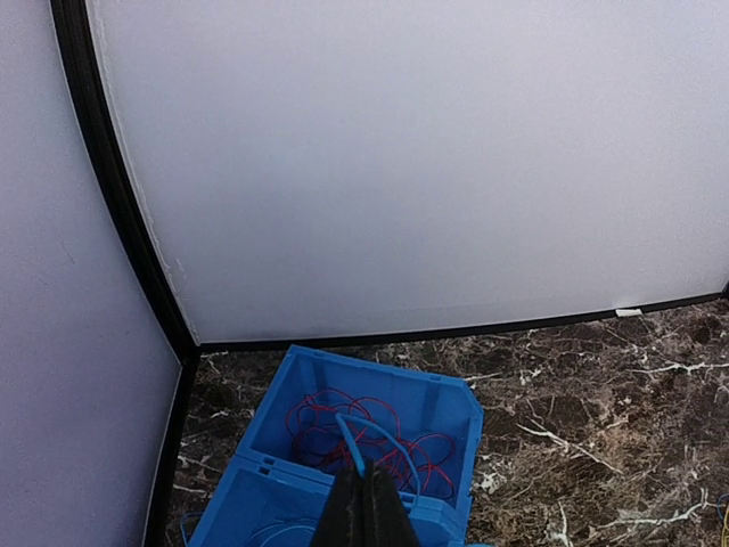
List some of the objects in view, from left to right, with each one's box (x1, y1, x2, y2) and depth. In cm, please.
1. blue plastic box: [189, 457, 462, 547]; 36.1 cm
2. blue plastic box: [237, 346, 483, 541]; 43.5 cm
3. red cable: [285, 389, 456, 499]; 48.6 cm

